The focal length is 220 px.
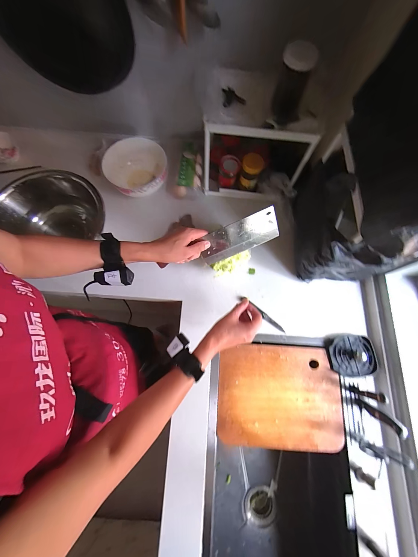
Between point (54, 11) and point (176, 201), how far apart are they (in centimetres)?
49.8

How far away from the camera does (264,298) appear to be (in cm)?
67.2

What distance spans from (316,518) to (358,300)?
0.705 meters

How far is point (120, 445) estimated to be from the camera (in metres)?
0.321

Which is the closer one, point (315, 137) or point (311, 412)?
point (315, 137)

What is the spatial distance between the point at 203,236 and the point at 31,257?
0.317 meters

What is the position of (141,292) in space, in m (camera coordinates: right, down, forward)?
(-0.207, 0.043, 0.658)

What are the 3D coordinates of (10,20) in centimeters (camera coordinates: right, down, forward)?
(-51.7, -67.1, 56.1)

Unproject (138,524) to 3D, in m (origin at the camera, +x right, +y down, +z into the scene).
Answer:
(-0.342, 1.201, 1.053)

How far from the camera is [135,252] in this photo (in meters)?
0.418

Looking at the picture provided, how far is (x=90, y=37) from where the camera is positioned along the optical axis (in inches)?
20.27

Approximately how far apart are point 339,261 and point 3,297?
0.632 meters

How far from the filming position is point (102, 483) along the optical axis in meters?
0.274

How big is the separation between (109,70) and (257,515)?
1432 mm

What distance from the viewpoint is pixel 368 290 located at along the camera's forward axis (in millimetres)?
683

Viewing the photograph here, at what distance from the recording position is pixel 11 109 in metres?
0.759

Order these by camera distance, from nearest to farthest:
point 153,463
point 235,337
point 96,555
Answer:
1. point 235,337
2. point 96,555
3. point 153,463

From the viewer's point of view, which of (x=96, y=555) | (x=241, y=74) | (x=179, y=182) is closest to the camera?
(x=241, y=74)

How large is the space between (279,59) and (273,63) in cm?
1.5

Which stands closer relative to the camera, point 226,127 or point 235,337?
point 235,337

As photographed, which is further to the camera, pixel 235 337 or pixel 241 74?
pixel 241 74

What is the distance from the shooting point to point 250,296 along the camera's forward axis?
66.9 cm

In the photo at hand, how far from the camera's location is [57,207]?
2.297 ft
